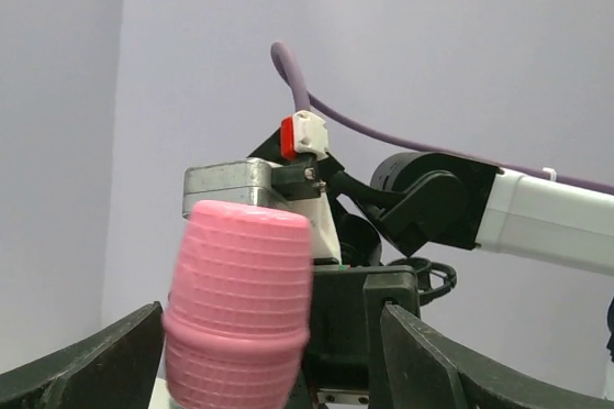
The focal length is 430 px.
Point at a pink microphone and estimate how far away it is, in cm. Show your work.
Location: (237, 312)
Edge pixels: (166, 359), (298, 368)
Span in the image = sqrt((298 - 166)**2 + (368 - 359)**2) = 132 px
True span ~ 3.9 cm
Depth = focal length * true span / span in the image = 430 * 3.9 / 132 = 12.7 cm
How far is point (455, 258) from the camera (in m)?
0.672
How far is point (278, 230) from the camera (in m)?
0.121
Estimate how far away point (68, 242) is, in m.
0.742
